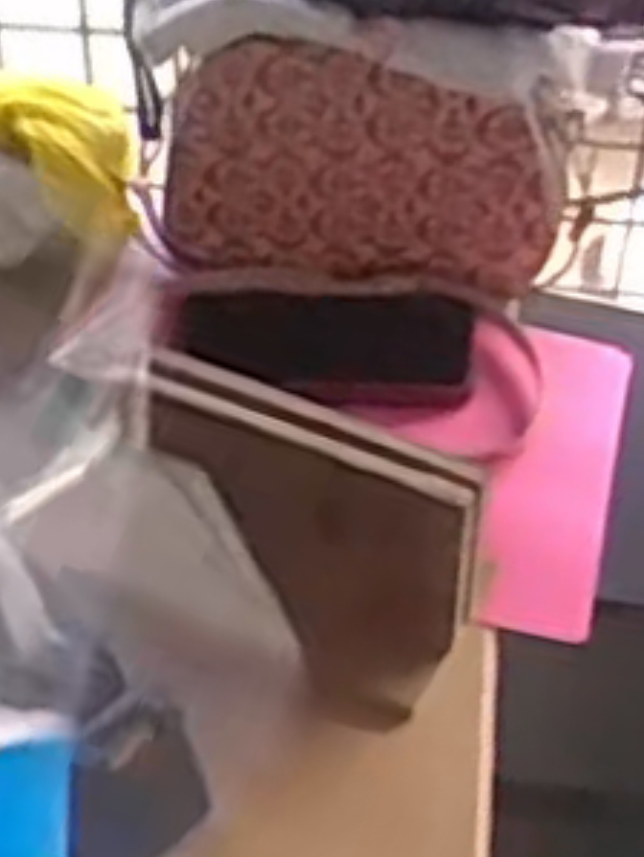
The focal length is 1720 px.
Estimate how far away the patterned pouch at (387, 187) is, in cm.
99.8
